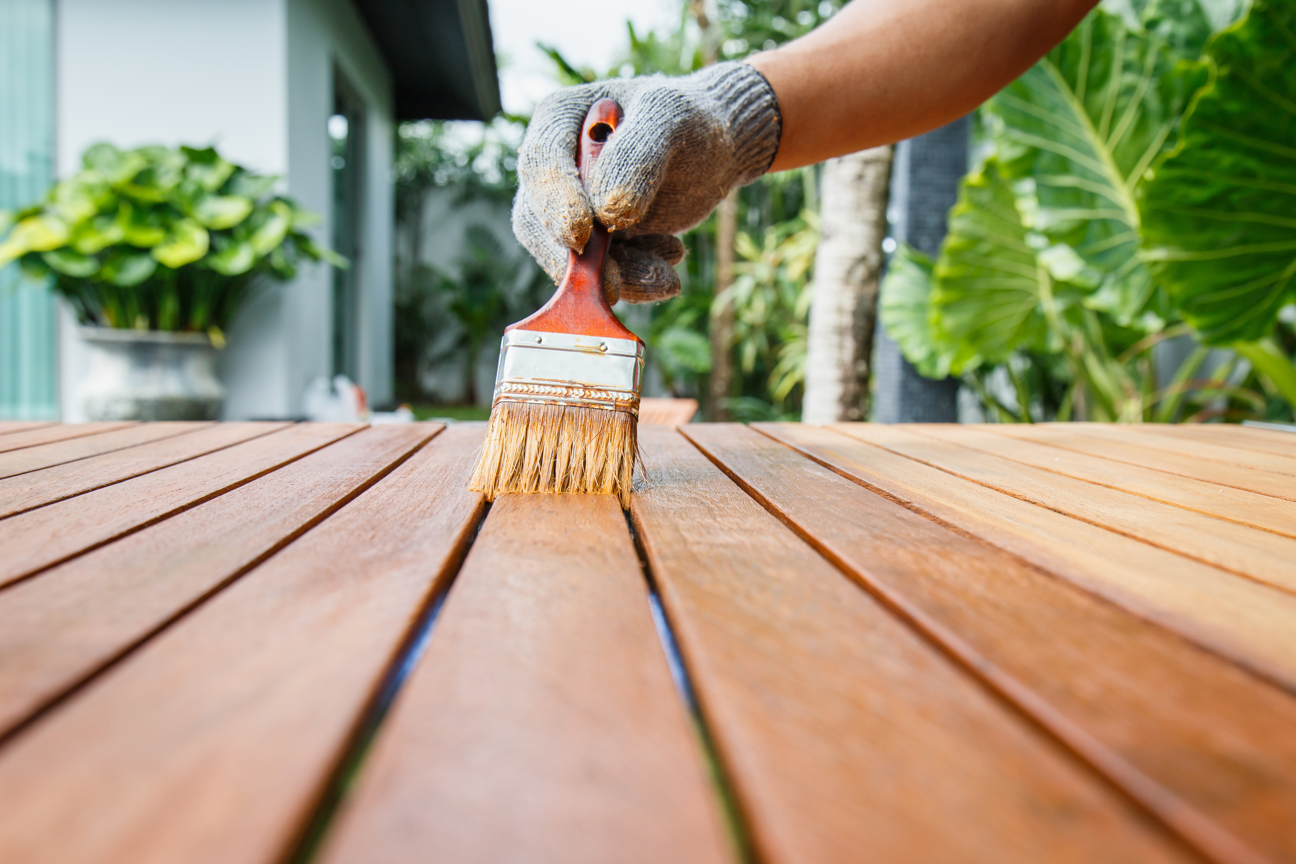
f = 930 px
the wooden brush handle located at [587, 262] distance to camera:
0.468 m
depth at pixel [795, 83]:
0.551 m
distance from camera to the paintbrush located at [569, 374]:
0.449 m
distance from camera to the brush bristle located at [557, 451]:
0.436 m
the wooden brush handle located at [587, 262] distance from the paintbrush located at [569, 374]:
0.062 m
spatial distance the brush bristle located at [557, 451] to pixel [915, 93]:
0.332 m
depth reading for pixel [555, 403]:
0.443 m
depth at pixel [820, 92]:
0.560 m
